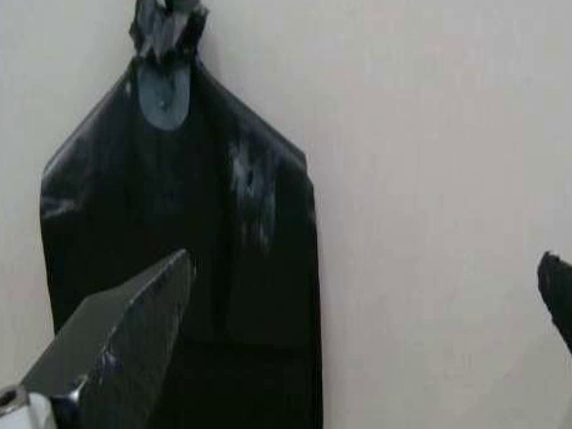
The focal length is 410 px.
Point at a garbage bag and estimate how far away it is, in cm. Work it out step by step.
Location: (169, 169)
Edge pixels: (40, 220), (313, 209)
Size in the image = √((313 - 40)² + (220 - 209)²) = 273 px
Real size ≈ 30.1 cm
Depth = focal length · real size / size in the image = 410 · 30.1 / 273 = 45.2 cm
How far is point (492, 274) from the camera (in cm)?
46.6
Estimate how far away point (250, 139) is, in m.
0.43
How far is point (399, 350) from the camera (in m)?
0.49
